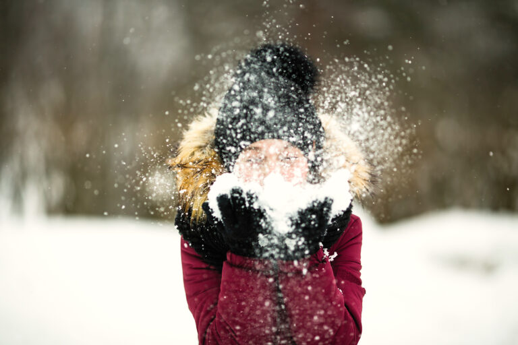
(1) Depth of the black knit hat at x=270, y=104 from the viewer? Reply in plain English.
Solution: 87.1 cm or so.
(2) What is the distance between the camera and point x=197, y=48? Reply in plain English.
Solution: Roughly 127.9 cm from the viewpoint.
(3) camera to the snow pile at x=284, y=195 distance pls
Reply in plain English.
Solution: Its depth is about 86.4 cm.
(4) How far is the fur trim hood at x=210, y=165 from where the picture was taken? Reply in plain English.
Solution: The depth is 92.7 cm.
